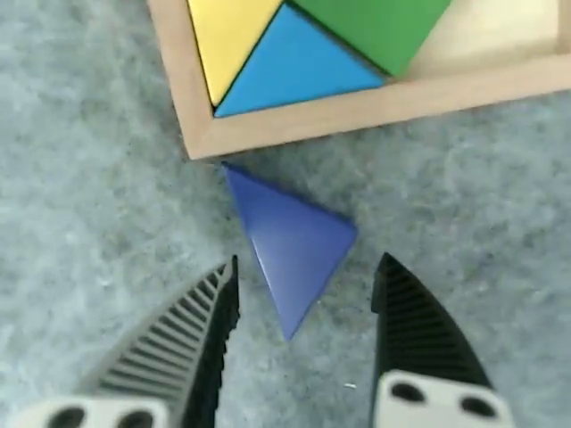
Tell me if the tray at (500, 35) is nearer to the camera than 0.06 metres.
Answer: No
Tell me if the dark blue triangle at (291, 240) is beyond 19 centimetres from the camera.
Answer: No
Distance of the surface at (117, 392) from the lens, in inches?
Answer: Close to 3 inches.
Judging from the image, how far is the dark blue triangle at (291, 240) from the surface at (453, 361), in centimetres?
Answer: About 6 centimetres.
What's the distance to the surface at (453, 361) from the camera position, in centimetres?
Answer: Roughly 8 centimetres from the viewpoint.
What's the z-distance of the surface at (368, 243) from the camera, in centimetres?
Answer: About 14 centimetres.
